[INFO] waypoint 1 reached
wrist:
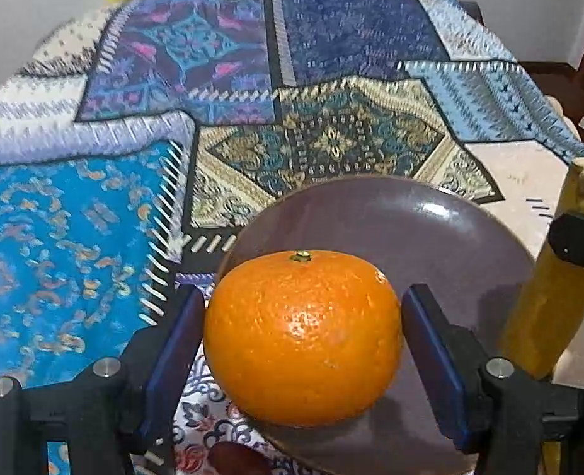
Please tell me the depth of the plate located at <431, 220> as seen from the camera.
About 9.7 inches
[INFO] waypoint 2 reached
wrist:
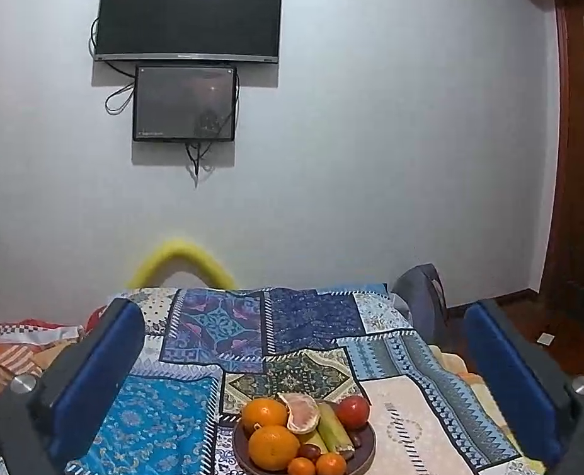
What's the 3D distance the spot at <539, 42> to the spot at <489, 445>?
About 91.1 inches
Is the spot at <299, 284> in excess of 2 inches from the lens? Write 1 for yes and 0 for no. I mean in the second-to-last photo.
1
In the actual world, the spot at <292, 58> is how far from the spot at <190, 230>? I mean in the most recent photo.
About 32.3 inches
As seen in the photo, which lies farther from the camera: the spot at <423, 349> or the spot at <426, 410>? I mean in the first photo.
The spot at <426, 410>
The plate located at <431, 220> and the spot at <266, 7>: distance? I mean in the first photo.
About 14.8 inches
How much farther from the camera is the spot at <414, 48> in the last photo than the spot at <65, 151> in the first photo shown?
51.3 inches
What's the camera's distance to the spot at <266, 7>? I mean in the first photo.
About 17.6 inches
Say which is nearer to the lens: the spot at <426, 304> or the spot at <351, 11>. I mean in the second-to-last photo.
The spot at <426, 304>
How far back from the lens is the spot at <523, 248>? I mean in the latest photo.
About 82.2 inches
